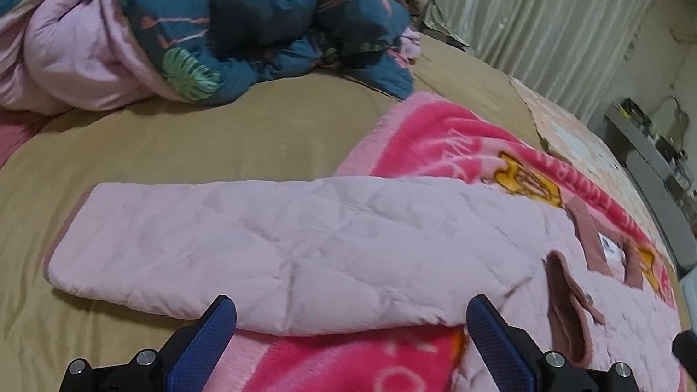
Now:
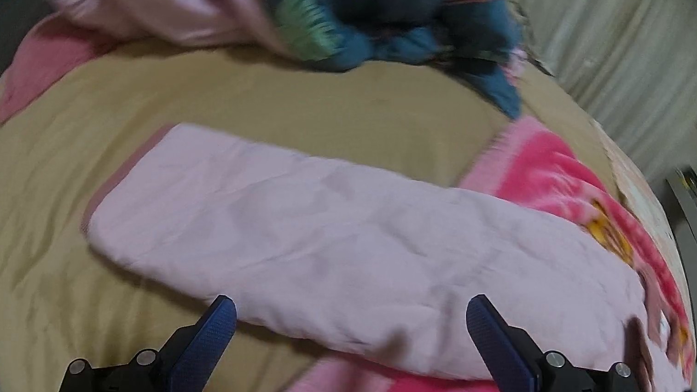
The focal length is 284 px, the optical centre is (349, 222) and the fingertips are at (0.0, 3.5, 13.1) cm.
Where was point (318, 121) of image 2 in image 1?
[207, 152]
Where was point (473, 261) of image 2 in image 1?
[324, 235]
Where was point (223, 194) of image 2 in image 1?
[132, 229]
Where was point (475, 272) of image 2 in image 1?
[324, 243]
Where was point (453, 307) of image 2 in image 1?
[297, 275]
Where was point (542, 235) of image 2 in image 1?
[405, 198]
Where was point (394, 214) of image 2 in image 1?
[255, 213]
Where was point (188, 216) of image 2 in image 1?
[110, 249]
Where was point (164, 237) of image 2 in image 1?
[96, 267]
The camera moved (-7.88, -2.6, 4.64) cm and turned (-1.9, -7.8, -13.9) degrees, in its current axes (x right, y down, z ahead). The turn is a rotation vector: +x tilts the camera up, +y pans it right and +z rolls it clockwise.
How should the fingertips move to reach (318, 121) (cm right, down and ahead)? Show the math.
Same point in image 1: (207, 152)
Lens distortion: too large to triangulate
Depth ≈ 30.7 cm
Right of the camera ≈ -3.5 cm
Down from the camera ≈ -11.4 cm
From the fingertips = (right, down, depth) - fingertips = (-3.5, -11.4, 30.7) - (0.0, 3.5, 13.1) = (-3.5, -14.9, 17.6) cm
Would closing now pinch that exact spot? no
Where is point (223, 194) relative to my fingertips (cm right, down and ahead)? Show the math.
Same point in image 1: (132, 229)
Lens distortion: too large to triangulate
Depth ≈ 18.6 cm
Right of the camera ≈ -8.9 cm
Down from the camera ≈ -1.9 cm
From the fingertips = (right, down, depth) - fingertips = (-8.9, -1.9, 18.6) - (0.0, 3.5, 13.1) = (-8.9, -5.4, 5.5) cm
Would closing now pinch that exact spot? no
